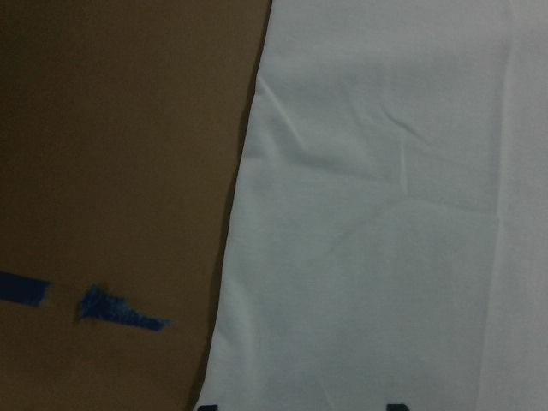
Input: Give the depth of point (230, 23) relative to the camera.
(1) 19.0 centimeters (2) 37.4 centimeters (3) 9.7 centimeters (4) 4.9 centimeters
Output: (1) 19.0 centimeters
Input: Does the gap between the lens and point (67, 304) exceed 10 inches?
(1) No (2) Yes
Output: (1) No
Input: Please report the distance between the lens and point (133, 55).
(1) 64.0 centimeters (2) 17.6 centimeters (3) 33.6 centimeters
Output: (2) 17.6 centimeters
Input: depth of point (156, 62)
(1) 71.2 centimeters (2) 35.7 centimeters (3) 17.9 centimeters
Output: (3) 17.9 centimeters
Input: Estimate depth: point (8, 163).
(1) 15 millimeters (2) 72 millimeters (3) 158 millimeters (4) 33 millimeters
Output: (3) 158 millimeters
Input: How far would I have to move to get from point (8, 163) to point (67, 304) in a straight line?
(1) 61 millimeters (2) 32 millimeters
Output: (1) 61 millimeters
